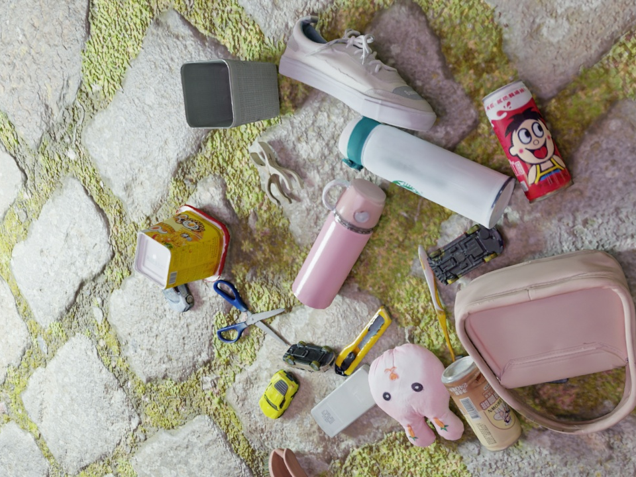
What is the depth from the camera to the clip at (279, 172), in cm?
90.2
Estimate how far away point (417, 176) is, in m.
0.73
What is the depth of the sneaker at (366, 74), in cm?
76.5
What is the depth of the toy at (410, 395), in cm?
86.4
